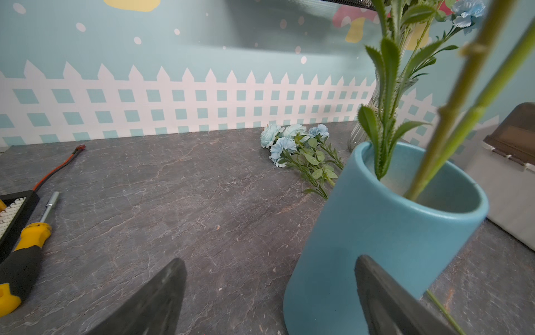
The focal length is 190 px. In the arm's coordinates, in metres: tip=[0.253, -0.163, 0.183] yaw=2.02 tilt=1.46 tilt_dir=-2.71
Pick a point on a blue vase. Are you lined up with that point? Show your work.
Blue vase: at (376, 231)
Going straight down, the gripper lands: below the picture
Error right in the picture ~ 0.056 m
Error up in the picture ~ 0.013 m
Picture right, in the arm's axes = (cos(yaw), sin(yaw)) = (cos(2.02), sin(2.02)) = (-0.434, 0.901)
Picture up, in the arm's axes = (-sin(yaw), cos(yaw)) = (-0.901, -0.434)
Move = error right * picture right + error up * picture up = 0.056 * (-0.434, 0.901) + 0.013 * (-0.901, -0.434) = (-0.036, 0.045) m
Target = tip + move = (0.253, -0.163) + (-0.036, 0.045) = (0.217, -0.118) m
Distance to move = sqrt((-0.036)**2 + 0.045**2) = 0.058 m
Lined up (within 0.02 m)? 0.058 >= 0.02, so no
